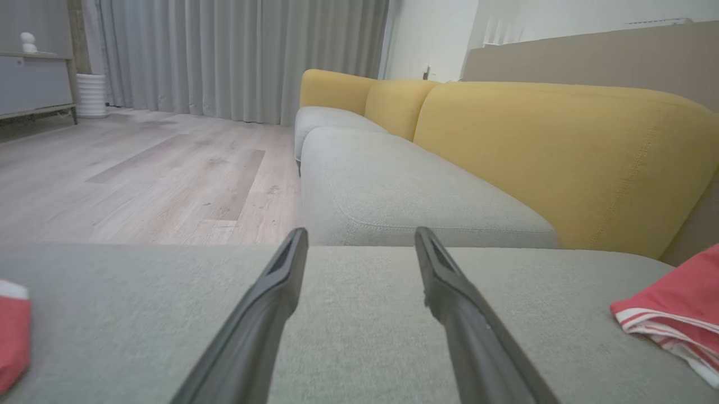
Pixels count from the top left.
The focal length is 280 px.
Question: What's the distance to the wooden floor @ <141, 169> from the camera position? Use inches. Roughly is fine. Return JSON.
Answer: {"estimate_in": 56}

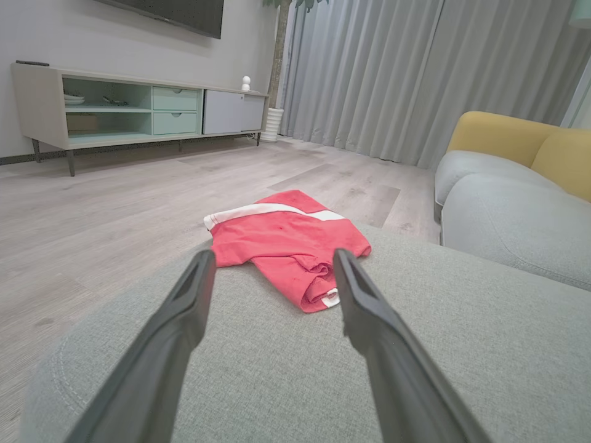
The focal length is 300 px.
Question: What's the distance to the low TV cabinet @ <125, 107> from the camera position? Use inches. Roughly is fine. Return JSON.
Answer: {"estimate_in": 67}

